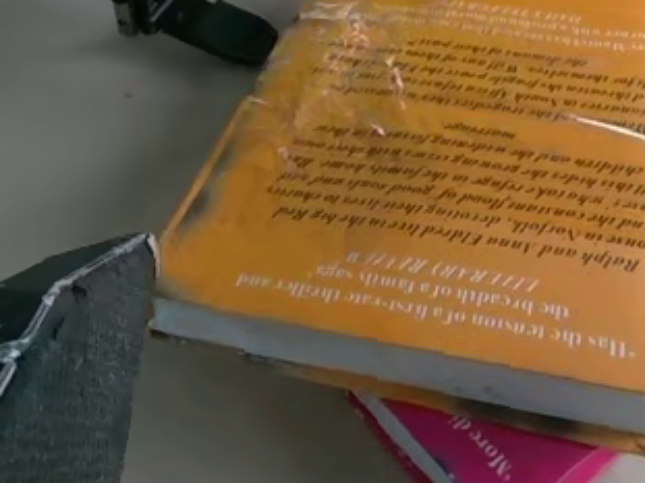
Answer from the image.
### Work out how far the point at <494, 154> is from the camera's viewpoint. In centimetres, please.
24.1 cm

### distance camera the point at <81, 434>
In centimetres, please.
7.7 cm

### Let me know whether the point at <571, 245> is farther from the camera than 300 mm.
no

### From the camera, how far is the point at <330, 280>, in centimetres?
22.4 cm

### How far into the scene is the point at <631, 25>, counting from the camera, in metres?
0.278 m

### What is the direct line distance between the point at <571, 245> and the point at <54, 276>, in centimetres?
16.5 cm

